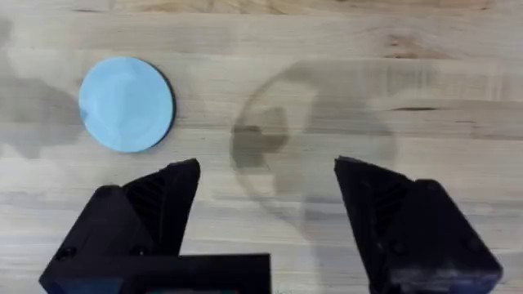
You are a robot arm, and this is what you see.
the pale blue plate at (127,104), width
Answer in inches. approx. 5 inches
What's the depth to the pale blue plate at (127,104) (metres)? approx. 0.36 metres
